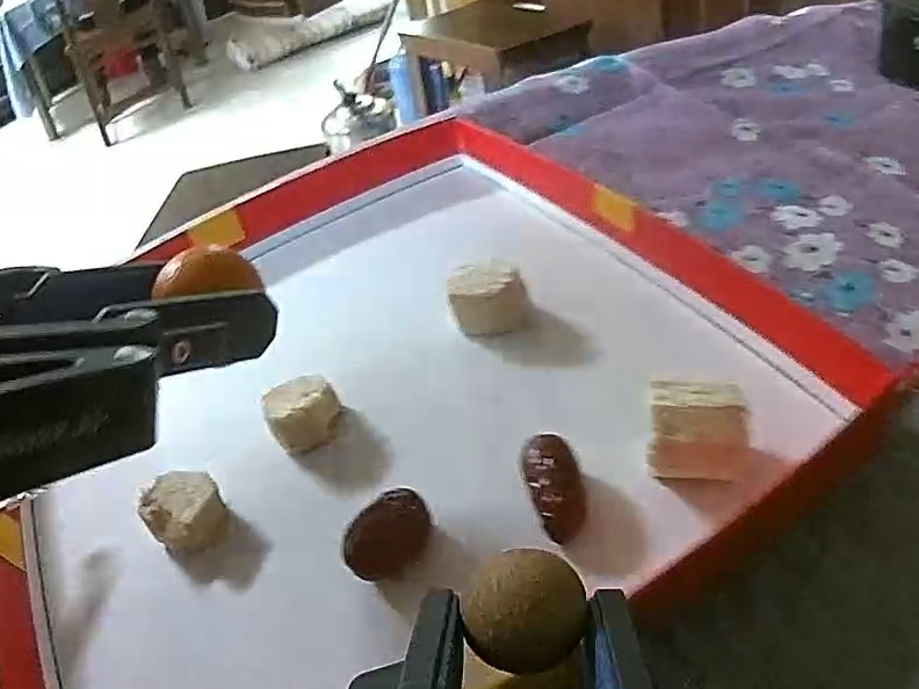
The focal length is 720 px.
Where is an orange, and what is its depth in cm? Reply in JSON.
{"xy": [196, 270], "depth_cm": 17.8}
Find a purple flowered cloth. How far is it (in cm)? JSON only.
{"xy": [911, 217], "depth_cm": 29.4}
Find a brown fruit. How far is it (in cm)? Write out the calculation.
Location: (389, 531)
Edge pixels: (352, 571), (422, 500)
Size in pixels = sqrt((422 - 352)**2 + (571 - 500)**2) = 100 px
Actual size ~ 2.7 cm
Depth = focal length * actual size / size in pixels = 720 * 2.7 / 100 = 19.4 cm
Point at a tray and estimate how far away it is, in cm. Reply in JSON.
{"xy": [144, 668], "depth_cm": 18.2}
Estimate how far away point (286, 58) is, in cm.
274.7
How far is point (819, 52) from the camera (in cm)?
43.1
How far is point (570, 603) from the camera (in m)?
0.111
